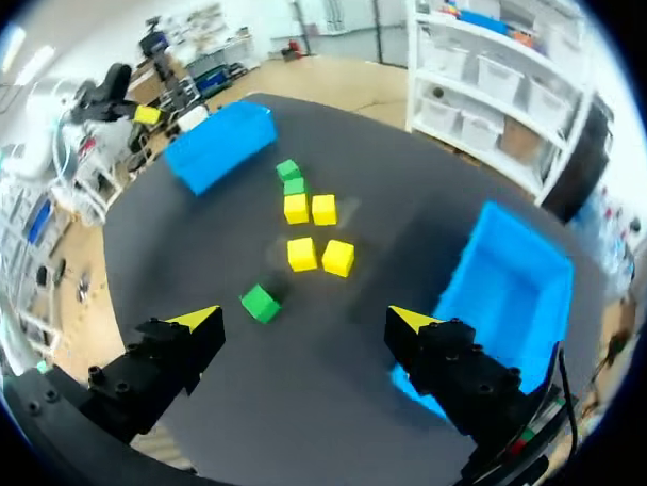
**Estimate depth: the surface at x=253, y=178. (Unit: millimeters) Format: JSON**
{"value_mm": 398}

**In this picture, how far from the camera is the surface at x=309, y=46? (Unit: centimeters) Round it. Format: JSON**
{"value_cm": 285}

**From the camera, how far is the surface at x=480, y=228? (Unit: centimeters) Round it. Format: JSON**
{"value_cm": 20}

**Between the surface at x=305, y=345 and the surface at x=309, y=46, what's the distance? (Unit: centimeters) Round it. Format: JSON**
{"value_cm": 444}

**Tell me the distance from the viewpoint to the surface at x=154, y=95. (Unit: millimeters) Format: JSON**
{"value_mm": 2468}

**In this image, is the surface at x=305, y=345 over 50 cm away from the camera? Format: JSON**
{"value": false}

